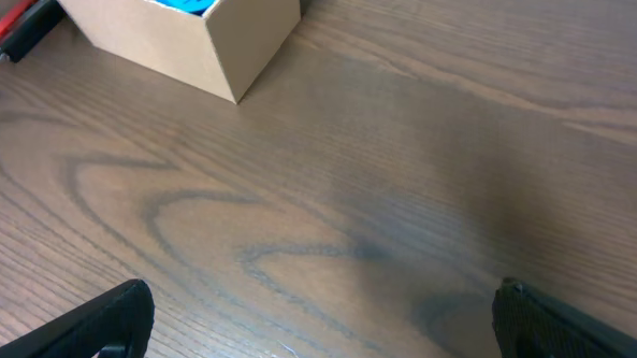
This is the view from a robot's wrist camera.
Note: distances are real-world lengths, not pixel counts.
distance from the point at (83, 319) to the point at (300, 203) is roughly 8.9 inches
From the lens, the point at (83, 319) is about 2.8 inches away.
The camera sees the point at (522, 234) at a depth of 10.8 inches.
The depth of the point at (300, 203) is 11.6 inches.
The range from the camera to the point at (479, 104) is 13.0 inches.
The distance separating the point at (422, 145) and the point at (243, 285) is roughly 7.6 inches.
